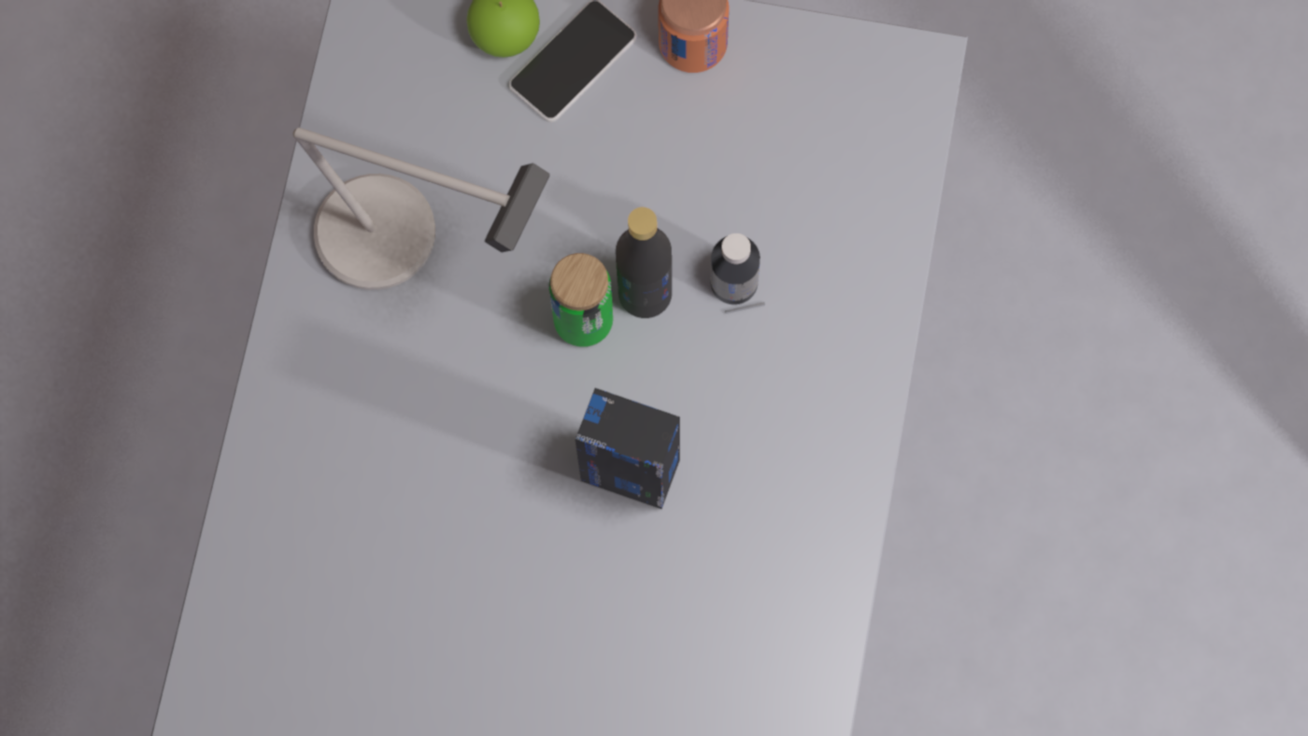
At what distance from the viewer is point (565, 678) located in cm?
283.4

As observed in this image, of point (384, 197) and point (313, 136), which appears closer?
point (313, 136)

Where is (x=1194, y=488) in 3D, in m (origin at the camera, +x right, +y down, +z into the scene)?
(0.752, 0.167, 3.720)

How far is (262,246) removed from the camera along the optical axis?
12.592 feet

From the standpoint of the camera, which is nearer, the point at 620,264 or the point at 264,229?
the point at 620,264

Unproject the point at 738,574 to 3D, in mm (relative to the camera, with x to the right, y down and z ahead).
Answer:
(91, 222, 2866)

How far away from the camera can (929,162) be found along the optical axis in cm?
300.2

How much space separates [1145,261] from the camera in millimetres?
3819

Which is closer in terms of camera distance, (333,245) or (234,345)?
(333,245)

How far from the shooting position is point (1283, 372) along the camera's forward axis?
376.8 centimetres

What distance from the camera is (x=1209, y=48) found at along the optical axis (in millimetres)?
3914

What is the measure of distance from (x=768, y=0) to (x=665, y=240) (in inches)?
47.66

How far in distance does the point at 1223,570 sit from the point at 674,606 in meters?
1.13

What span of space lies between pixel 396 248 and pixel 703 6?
43.2 centimetres

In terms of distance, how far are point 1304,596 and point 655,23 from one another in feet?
4.25

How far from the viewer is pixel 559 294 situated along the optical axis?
9.231 feet

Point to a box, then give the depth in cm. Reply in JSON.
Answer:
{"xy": [628, 447], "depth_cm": 273.0}

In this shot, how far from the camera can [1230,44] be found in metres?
3.92
